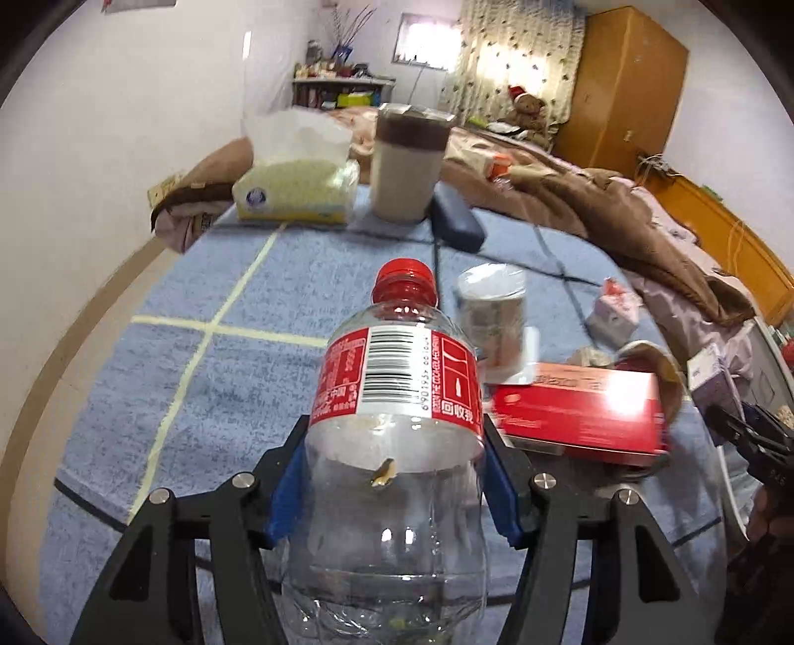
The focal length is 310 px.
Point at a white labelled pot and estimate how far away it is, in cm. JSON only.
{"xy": [491, 318], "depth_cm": 16.1}
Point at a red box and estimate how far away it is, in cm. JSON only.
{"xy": [579, 412], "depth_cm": 15.1}
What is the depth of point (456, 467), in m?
0.079
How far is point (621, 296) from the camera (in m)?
0.260
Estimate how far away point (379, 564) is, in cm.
6.0
